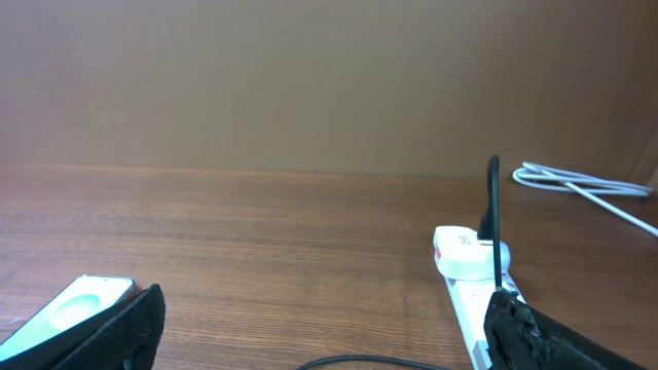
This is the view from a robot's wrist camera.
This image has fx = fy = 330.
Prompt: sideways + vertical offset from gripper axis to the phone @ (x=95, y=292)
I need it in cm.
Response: left: 24.0 centimetres, down: 17.3 centimetres

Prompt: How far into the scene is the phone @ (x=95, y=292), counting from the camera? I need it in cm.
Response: 34.2 centimetres

